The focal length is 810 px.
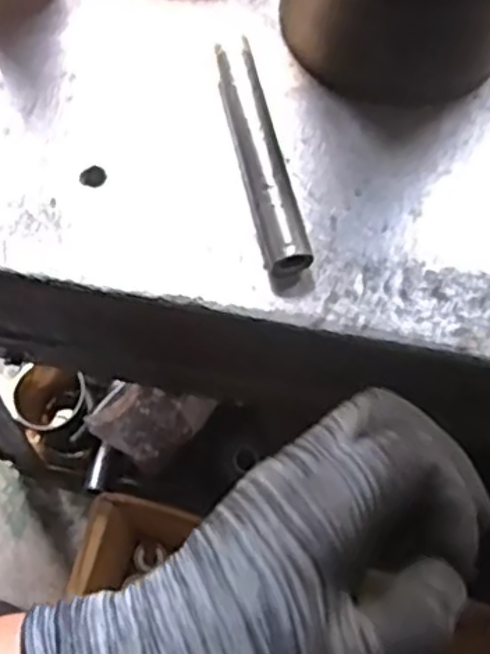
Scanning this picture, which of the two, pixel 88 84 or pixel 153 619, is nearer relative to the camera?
pixel 153 619

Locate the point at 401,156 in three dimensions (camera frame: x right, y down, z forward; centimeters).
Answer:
(8.0, -8.9, 43.7)

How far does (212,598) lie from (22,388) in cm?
53.8

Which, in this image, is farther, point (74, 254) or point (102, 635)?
point (74, 254)

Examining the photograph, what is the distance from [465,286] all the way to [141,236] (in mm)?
162

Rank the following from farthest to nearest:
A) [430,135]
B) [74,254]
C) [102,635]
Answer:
[430,135], [74,254], [102,635]

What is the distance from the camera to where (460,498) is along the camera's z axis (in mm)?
281

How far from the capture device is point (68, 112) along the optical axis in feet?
1.44

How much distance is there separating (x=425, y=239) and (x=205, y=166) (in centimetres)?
11.9

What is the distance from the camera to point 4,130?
1.405 ft

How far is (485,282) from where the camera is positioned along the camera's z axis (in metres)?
0.41

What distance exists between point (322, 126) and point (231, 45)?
6.4 centimetres

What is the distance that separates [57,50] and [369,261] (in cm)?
21.2

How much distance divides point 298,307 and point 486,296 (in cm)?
9.2

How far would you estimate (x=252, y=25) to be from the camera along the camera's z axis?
46.6cm

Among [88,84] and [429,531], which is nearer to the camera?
[429,531]

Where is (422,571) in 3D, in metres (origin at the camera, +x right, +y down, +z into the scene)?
(0.058, 0.081, 0.274)

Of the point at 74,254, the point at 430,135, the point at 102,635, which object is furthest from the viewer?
the point at 430,135

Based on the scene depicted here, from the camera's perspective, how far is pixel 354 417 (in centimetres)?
29.7

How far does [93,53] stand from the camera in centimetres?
45.4

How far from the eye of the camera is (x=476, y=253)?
41.9 centimetres

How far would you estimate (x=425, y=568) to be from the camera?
27.5 centimetres

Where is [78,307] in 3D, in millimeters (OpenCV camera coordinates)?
(-94, -11, 450)
